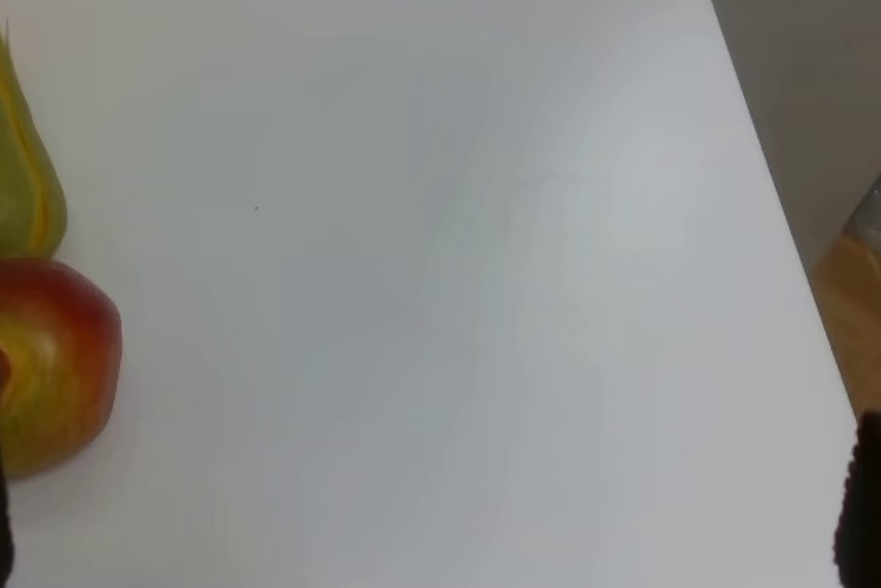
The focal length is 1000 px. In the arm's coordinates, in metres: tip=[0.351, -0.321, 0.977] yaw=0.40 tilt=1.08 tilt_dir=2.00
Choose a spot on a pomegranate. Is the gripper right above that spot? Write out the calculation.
Pomegranate: pixel (35, 364)
Spot straight below the gripper: below the picture
Gap right in the picture: about -0.136 m
Gap up in the picture: about 0.128 m
Picture right, in the arm's axes = (cos(yaw), sin(yaw)) = (cos(0.40), sin(0.40)) = (0.921, 0.389)
Picture up, in the arm's axes = (-sin(yaw), cos(yaw)) = (-0.389, 0.921)
Move = gap right * picture right + gap up * picture up = -0.136 * (0.921, 0.389) + 0.128 * (-0.389, 0.921) = (-0.175, 0.065) m
Target = tip + move = (0.351, -0.321) + (-0.175, 0.065) = (0.176, -0.256) m
Distance to move = sqrt((-0.175)^2 + 0.065^2) = 0.187 m
Lined up (within 0.02 m)? 0.187 >= 0.02, so no
